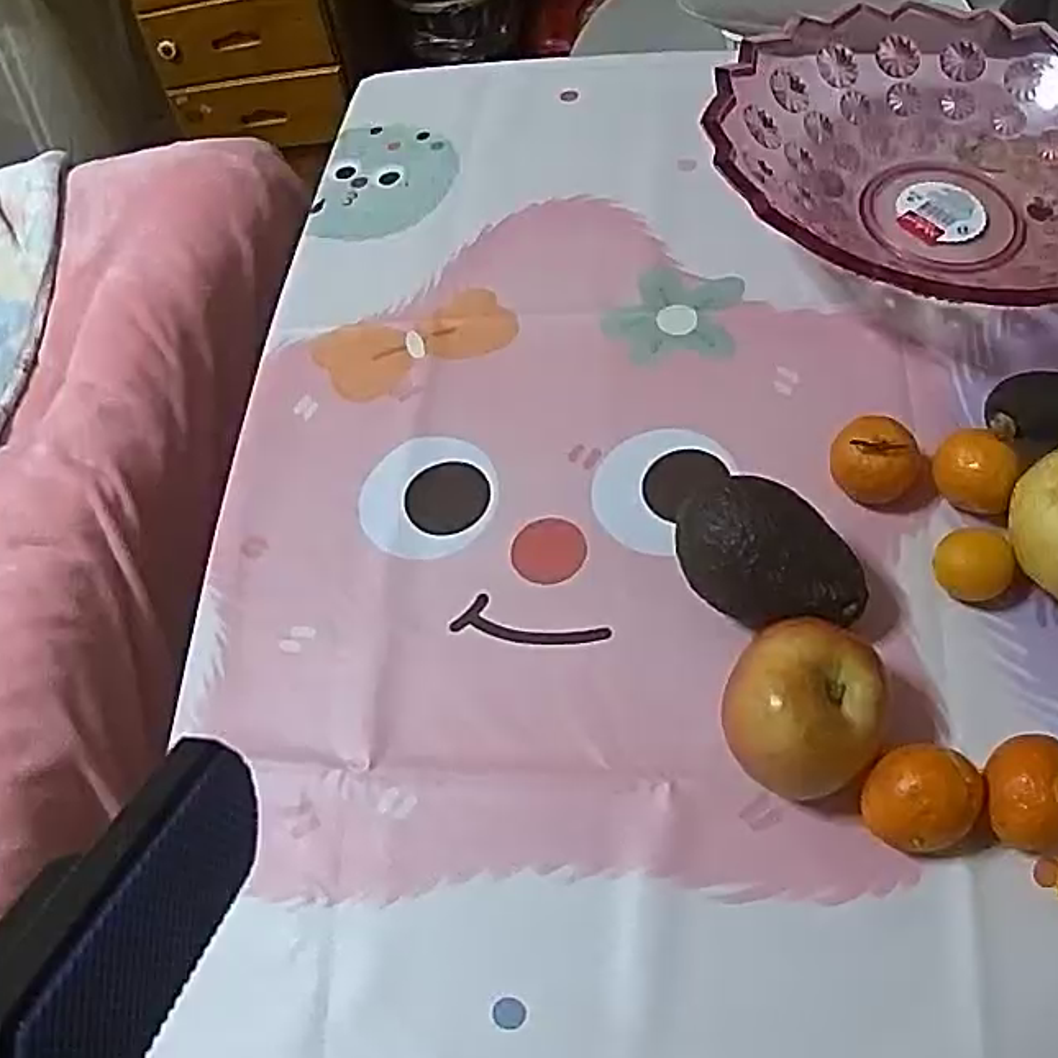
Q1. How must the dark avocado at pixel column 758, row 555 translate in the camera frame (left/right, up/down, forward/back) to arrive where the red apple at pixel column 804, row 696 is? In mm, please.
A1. 13 mm to the right, then 46 mm down, then 41 mm back

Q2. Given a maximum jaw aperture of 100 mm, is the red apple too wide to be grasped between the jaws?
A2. no

